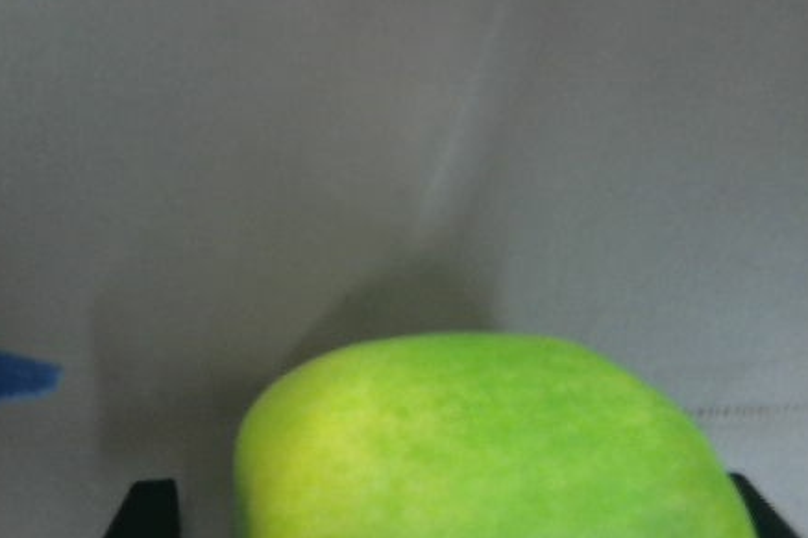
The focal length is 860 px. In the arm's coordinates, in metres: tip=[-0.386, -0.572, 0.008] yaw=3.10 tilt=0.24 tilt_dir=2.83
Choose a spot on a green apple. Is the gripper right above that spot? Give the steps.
Green apple: pixel (440, 479)
Going straight down, the gripper lands at: (421, 477)
Offset right in the image ≈ -0.010 m, ignoring height (the point only appears right of the landing spot because of the viewpoint)
Offset up in the image ≈ 0.024 m
Image right, in the arm's axes = (cos(yaw), sin(yaw)) = (cos(3.10), sin(3.10)) = (-0.999, 0.042)
Image up, in the arm's axes = (-sin(yaw), cos(yaw)) = (-0.042, -0.999)
Move = offset right × image right + offset up × image up = -0.010 × (-0.999, 0.042) + 0.024 × (-0.042, -0.999) = (0.009, -0.024) m
New position = tip + move = (-0.386, -0.572) + (0.009, -0.024) = (-0.377, -0.596) m
Length of the move = √(0.009² + (-0.024)²) = 0.026 m
Lined up (within 0.02 m)? 0.026 ≥ 0.02, so no
